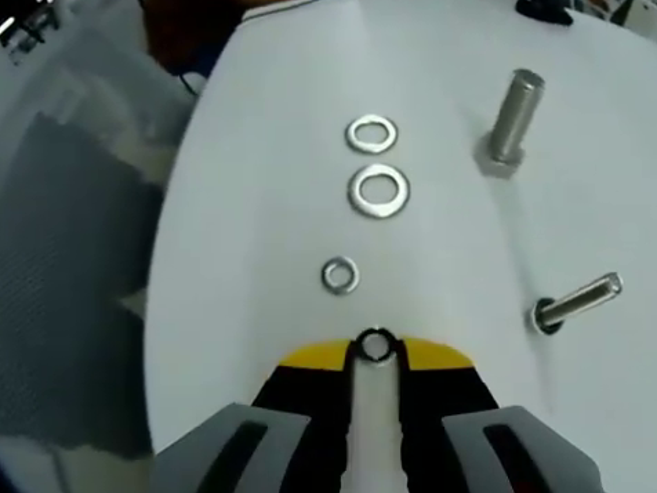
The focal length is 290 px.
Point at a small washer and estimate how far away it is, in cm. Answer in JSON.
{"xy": [366, 147], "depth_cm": 18.7}
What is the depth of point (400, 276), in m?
0.144
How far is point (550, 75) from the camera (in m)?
0.236
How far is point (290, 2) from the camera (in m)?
0.368
